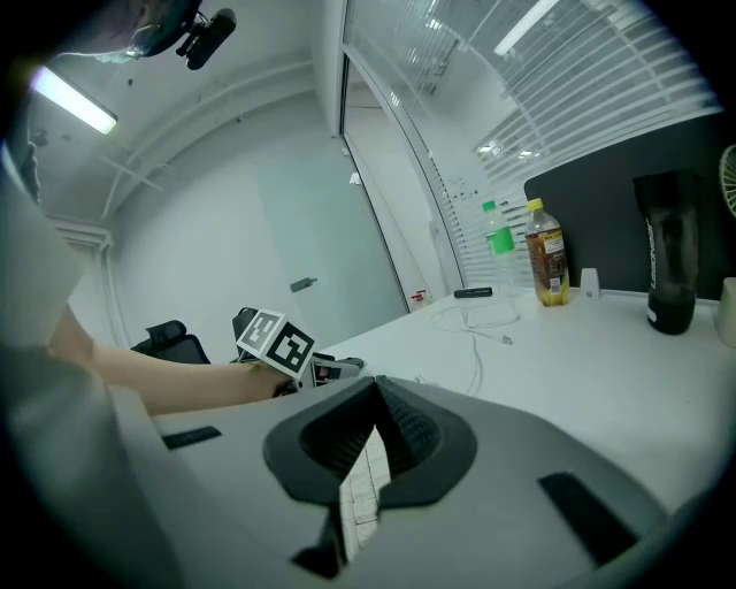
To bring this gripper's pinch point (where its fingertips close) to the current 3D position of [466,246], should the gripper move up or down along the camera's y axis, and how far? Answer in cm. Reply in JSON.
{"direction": "up", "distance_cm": 22.0}

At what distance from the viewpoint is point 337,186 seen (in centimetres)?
143.5

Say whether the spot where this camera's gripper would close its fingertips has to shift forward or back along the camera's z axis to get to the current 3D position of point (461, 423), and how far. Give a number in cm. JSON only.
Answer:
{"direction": "back", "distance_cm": 5.5}

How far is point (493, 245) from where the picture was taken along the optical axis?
0.356 meters

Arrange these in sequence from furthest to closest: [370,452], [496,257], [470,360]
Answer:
[496,257] > [470,360] > [370,452]

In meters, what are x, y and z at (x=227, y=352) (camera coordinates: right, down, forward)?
(-1.438, 0.619, 1.386)

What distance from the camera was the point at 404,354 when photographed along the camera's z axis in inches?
13.23

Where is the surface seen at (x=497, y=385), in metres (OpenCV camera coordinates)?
(0.155, 0.118, 0.172)

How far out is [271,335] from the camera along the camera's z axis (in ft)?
0.634

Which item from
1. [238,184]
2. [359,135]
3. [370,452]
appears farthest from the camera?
[359,135]

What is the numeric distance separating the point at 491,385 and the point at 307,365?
9.70 inches

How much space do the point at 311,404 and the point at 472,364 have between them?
248mm

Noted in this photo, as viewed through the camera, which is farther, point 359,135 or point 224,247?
point 359,135

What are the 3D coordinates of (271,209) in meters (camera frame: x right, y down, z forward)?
(-0.868, -0.702, 1.318)

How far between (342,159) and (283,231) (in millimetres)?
905

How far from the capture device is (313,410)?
0.212 feet

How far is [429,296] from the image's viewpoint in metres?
1.861

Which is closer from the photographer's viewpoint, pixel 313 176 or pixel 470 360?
pixel 470 360

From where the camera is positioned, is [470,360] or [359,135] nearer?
[470,360]

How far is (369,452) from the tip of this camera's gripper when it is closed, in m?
0.127

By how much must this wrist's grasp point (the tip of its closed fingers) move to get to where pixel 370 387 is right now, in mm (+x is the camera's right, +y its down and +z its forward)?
(6, 5, -10)

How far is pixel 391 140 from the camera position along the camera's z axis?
1672mm

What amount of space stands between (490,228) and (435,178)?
1.271ft

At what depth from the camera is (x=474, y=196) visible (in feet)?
1.582

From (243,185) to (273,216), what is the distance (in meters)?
0.499

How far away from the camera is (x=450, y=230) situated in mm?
638

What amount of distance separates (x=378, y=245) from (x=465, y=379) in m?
1.420
